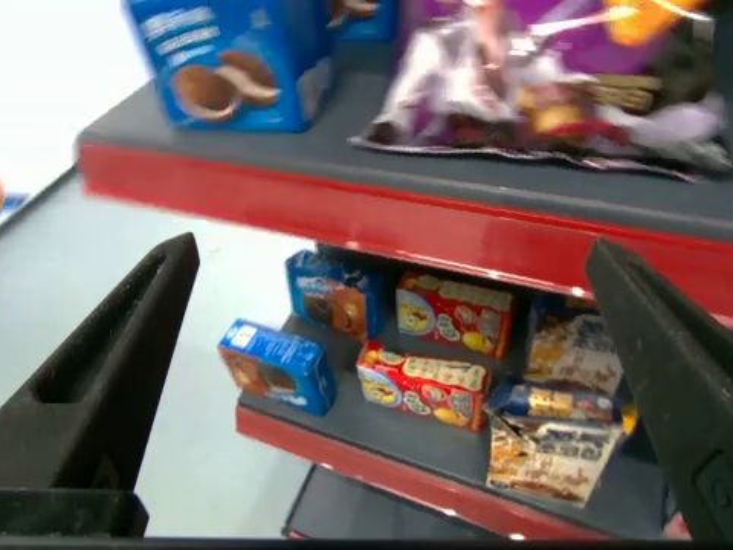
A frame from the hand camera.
Question: Which has more distance from the camera: pixel 268,469 or pixel 295,433?
Answer: It would be pixel 268,469.

Question: Which has more distance from the camera: pixel 92,390 or pixel 100,190?
Answer: It would be pixel 100,190.

Question: Which has more distance from the camera: pixel 11,324 or pixel 536,501?
Answer: It would be pixel 11,324.

